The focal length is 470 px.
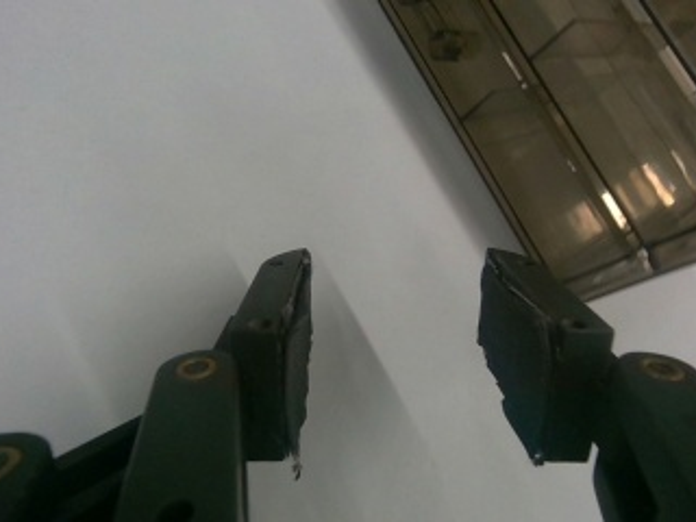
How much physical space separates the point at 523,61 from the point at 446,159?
0.138 feet

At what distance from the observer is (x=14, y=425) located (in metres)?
0.089

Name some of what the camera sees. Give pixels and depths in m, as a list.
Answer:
- box [644, 120]: 0.139 m

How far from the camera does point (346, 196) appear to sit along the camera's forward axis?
149mm

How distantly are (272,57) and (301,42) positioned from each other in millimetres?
15

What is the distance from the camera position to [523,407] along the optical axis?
0.260ft

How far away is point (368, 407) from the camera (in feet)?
0.418

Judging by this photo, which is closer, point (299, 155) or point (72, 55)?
point (72, 55)

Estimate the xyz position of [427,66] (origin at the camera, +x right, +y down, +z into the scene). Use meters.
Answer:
(0.032, -0.078, 0.188)

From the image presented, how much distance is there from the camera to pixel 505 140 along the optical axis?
172 mm

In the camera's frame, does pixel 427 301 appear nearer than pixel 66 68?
No

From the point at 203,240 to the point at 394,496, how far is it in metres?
0.083

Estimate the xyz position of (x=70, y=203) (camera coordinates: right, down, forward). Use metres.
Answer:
(-0.063, -0.013, 0.108)

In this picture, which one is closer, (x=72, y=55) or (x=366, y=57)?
(x=72, y=55)

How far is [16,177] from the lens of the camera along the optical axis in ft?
0.342

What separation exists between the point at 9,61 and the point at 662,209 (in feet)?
0.591

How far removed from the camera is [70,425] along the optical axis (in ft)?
0.307

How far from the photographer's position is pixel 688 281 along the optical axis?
231mm
